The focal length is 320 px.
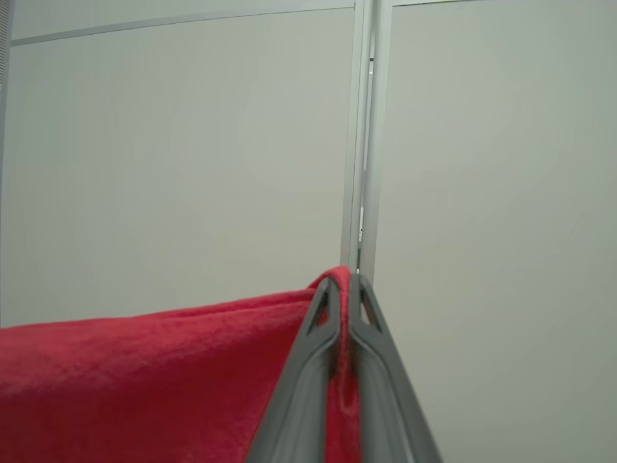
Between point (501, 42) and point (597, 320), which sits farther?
point (501, 42)

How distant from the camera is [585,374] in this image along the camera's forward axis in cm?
50.8

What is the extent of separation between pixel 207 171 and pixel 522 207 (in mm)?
681

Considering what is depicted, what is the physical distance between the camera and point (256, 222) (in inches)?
28.89

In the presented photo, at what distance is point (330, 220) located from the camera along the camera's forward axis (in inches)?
26.97

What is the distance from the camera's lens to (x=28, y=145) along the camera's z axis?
0.95m

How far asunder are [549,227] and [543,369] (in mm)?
268

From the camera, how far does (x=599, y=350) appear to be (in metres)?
0.51

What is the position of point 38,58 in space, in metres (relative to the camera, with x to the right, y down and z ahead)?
(-0.756, -0.485, 0.968)

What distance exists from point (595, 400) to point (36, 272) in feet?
4.39

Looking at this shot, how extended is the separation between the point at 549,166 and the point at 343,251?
0.43 m

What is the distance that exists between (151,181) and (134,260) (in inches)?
7.79

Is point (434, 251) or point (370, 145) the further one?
point (370, 145)

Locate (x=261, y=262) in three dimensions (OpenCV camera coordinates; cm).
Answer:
(-10.6, 7.0, 72.2)

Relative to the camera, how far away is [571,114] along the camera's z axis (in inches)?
22.01

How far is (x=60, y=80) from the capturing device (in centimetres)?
93.5

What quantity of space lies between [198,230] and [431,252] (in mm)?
527

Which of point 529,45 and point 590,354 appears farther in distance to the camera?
point 529,45

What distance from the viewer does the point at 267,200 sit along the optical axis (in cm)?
73.0

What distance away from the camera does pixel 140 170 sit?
2.733 ft

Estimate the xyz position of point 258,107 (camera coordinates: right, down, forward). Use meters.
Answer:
(-0.112, -0.279, 0.757)
